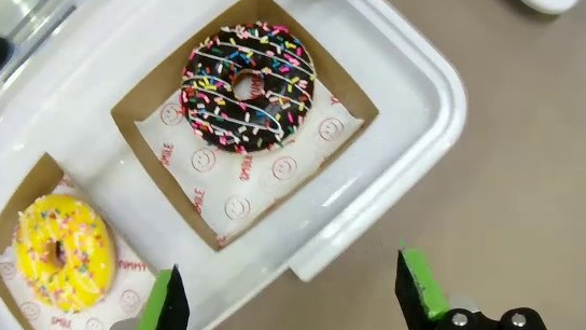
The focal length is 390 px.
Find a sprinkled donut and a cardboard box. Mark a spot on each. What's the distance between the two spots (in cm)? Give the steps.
Sprinkled donut: pixel (237, 125), depth ≈ 24.7 cm
Cardboard box: pixel (161, 83), depth ≈ 27.6 cm
Offset across the image ≈ 6.9 cm
Depth offset = 27.6 - 24.7 = 2.9 cm
Distance = √(offset across the image² + depth offset²) = √(6.9² + 2.9²) = 7.5 cm
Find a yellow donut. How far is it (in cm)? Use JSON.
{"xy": [69, 279], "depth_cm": 24.5}
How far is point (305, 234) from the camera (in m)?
0.264
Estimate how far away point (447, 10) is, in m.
0.294
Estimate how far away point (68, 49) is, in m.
0.310
